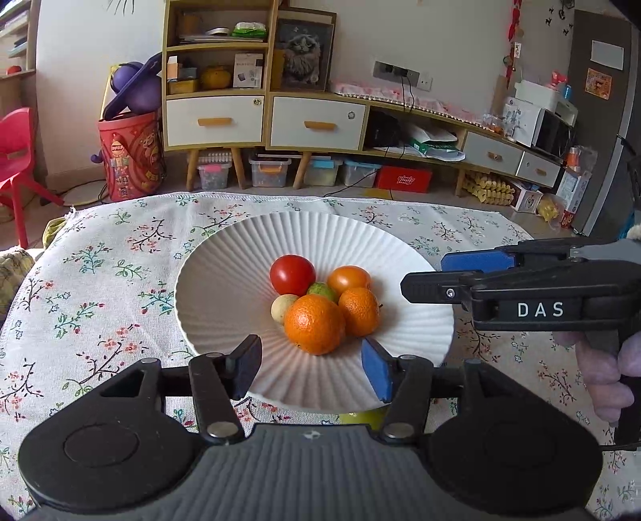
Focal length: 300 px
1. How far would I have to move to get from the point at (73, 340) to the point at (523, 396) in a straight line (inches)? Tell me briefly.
Just about 10.9 inches.
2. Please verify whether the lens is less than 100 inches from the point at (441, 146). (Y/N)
Y
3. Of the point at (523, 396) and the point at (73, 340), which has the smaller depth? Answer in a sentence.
The point at (523, 396) is nearer the lens.
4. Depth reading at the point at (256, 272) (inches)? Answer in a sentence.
The depth is 10.0 inches.
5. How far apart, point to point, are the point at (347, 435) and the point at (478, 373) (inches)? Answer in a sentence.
I'd say 2.0 inches.
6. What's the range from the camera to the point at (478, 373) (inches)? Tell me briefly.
3.2 inches from the camera.
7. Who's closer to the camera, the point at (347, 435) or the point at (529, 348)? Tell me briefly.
Going with the point at (347, 435).
